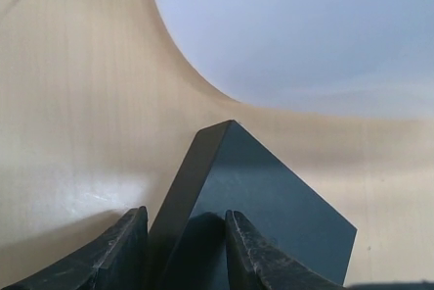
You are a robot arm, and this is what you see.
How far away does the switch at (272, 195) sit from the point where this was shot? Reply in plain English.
The range from the camera to the switch at (272, 195) is 16.4 centimetres.
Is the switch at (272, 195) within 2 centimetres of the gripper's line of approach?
nope
